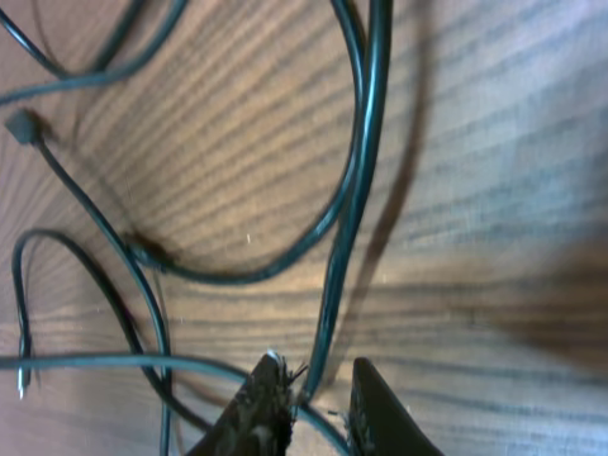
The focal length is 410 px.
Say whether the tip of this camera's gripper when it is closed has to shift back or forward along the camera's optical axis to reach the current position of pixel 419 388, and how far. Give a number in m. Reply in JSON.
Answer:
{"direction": "forward", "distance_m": 0.021}

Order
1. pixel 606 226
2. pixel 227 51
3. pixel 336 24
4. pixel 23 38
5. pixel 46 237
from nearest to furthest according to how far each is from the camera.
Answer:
pixel 606 226 < pixel 336 24 < pixel 227 51 < pixel 23 38 < pixel 46 237

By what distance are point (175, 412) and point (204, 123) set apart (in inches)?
5.25

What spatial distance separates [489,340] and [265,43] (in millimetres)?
108

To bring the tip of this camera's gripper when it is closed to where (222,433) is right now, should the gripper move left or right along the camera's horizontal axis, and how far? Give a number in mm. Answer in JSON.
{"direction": "left", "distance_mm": 17}

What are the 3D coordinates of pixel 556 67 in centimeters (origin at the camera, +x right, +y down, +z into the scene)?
(5.3, -3.3, 8.2)

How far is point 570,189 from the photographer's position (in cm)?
8.4

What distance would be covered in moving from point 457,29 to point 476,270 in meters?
0.057

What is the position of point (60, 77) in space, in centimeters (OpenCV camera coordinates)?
(-12.4, -7.6, 21.4)

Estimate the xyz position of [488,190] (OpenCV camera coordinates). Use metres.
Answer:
(0.044, -0.009, 0.095)

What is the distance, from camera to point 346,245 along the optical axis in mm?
108

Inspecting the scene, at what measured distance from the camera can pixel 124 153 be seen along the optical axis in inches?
7.49

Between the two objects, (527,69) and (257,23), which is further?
(257,23)

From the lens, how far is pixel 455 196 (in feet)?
0.327

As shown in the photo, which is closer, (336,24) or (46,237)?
(336,24)

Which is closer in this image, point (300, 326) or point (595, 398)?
point (595, 398)

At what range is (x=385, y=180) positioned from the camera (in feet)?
0.364

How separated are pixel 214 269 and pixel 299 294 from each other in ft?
0.140

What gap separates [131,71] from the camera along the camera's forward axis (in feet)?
0.576

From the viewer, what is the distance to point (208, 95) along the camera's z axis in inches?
5.88

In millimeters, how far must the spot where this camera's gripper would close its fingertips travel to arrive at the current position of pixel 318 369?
36

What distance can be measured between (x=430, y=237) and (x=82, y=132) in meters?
0.185

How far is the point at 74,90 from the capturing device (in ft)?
0.687

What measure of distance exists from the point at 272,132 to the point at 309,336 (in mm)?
69

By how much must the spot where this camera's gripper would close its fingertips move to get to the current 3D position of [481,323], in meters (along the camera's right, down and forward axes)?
(0.040, -0.010, 0.006)

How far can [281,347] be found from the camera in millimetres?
148

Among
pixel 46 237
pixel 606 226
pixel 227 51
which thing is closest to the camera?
pixel 606 226
